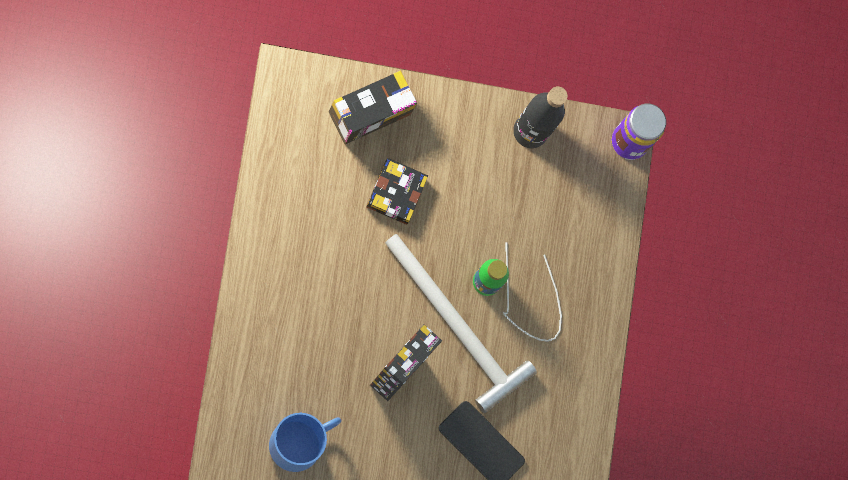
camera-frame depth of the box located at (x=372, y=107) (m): 4.9
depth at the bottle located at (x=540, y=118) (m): 4.9
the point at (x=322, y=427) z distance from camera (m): 4.8
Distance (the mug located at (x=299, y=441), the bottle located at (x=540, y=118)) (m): 0.7
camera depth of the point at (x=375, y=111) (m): 4.9
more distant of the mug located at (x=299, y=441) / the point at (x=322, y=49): point at (x=322, y=49)
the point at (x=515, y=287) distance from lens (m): 5.0
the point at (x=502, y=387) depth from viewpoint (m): 4.9
